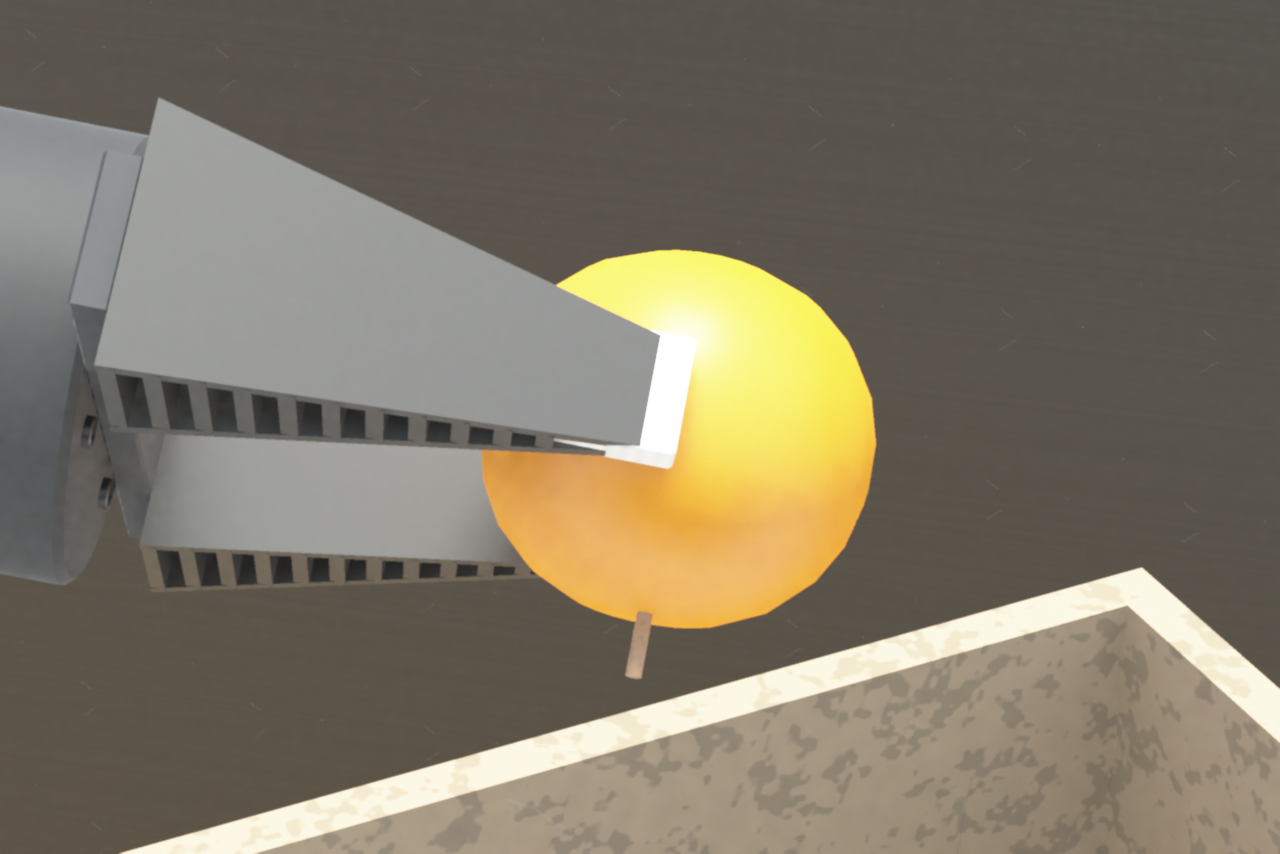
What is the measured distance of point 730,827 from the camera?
15.49 inches

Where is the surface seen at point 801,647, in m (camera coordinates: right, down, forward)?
(0.043, 0.059, 0.924)

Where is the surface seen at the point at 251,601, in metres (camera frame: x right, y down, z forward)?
(-0.108, 0.048, 0.952)

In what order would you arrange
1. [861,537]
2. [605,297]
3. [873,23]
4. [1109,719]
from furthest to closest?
[861,537], [873,23], [605,297], [1109,719]

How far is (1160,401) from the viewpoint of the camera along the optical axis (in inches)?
34.04

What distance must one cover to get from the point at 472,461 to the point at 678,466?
0.228 ft

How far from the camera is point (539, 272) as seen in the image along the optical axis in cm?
88.1

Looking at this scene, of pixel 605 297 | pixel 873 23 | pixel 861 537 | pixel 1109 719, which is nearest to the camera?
pixel 1109 719

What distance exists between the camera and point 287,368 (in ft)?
1.589

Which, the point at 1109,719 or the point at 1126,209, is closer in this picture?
the point at 1109,719

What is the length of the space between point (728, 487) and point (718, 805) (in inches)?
5.04

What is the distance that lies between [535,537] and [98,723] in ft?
1.581

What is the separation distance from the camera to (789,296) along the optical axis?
1.743 feet

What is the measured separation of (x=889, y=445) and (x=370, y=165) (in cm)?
15.1

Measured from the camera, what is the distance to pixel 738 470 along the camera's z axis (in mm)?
514

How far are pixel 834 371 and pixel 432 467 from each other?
0.080 m

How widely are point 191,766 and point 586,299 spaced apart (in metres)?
0.489

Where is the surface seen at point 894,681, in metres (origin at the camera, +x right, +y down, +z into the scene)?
(0.029, 0.029, 0.395)

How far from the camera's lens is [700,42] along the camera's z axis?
84.0 cm

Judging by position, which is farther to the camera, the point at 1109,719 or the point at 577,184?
the point at 577,184

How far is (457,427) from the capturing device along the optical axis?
497 mm

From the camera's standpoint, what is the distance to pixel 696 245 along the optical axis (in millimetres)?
868

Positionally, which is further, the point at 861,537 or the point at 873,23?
the point at 861,537
